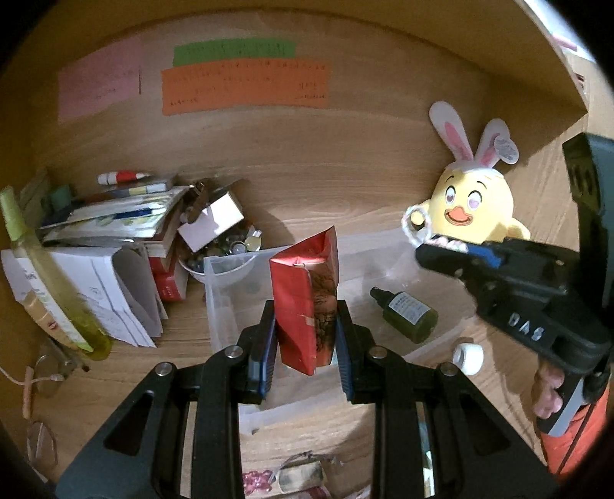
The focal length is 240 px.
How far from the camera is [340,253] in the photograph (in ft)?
0.936

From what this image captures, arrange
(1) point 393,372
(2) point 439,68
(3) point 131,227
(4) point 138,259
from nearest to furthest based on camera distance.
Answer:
(1) point 393,372 < (3) point 131,227 < (4) point 138,259 < (2) point 439,68

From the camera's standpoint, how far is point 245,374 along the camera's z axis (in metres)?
0.070

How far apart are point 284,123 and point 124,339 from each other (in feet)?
1.087

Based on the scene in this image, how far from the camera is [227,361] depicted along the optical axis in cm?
7.0

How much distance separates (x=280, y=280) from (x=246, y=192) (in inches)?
9.65

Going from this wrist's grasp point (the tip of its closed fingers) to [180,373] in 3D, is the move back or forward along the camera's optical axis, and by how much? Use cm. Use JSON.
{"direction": "back", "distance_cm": 6.4}

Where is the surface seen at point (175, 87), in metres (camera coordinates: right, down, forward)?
(-0.156, -0.190, 0.199)

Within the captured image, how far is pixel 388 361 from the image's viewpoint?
0.069 meters

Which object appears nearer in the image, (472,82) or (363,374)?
(363,374)

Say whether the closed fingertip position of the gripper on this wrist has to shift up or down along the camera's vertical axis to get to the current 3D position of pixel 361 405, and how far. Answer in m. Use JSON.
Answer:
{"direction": "down", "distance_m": 0.118}

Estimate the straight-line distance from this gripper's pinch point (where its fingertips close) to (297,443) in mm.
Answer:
141

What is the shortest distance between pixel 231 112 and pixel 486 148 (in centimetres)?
39.3

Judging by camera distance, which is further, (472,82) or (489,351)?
(472,82)

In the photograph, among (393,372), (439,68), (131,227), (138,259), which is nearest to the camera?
(393,372)

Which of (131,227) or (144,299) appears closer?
(131,227)

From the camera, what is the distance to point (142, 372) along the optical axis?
18.4cm

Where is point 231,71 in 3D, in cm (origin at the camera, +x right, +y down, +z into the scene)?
(-8.8, -20.6, 20.9)

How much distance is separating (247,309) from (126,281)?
0.145 m

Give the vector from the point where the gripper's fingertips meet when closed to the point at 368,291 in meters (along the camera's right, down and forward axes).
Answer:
(0.083, 0.024, 0.177)

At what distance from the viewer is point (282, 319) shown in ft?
0.328

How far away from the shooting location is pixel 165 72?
0.182m

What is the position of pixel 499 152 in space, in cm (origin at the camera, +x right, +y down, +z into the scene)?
(31.5, -15.6, 26.7)

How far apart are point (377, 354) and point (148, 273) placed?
23.7 centimetres

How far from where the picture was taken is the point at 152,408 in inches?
1.74

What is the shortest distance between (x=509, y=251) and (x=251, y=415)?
8.09 inches

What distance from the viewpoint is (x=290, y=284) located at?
93 mm
